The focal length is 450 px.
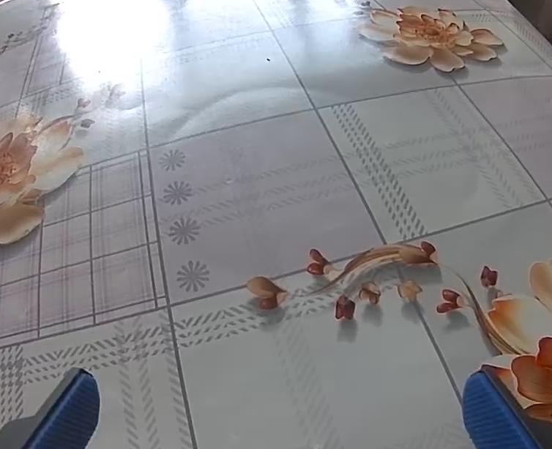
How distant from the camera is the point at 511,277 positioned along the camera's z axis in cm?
17.7

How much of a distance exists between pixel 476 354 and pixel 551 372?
3.4 centimetres

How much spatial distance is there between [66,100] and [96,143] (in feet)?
0.199

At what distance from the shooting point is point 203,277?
0.607ft

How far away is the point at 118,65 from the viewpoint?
0.958ft

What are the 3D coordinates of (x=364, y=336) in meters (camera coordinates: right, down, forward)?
(0.034, 0.042, 0.165)

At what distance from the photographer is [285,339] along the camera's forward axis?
0.546 feet

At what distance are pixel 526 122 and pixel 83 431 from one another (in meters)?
0.271

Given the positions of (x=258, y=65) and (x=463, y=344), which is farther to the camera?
(x=258, y=65)

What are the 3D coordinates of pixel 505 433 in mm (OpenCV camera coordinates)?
(51, 45, 82)

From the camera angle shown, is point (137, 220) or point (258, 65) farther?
point (258, 65)

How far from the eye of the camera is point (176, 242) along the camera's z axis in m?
0.196

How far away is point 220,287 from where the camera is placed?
0.182 m

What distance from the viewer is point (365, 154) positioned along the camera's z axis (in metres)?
0.224

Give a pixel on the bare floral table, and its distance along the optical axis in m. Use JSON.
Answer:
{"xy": [244, 139], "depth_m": 0.234}

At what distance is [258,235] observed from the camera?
19.7cm

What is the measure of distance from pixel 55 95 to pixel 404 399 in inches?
11.15
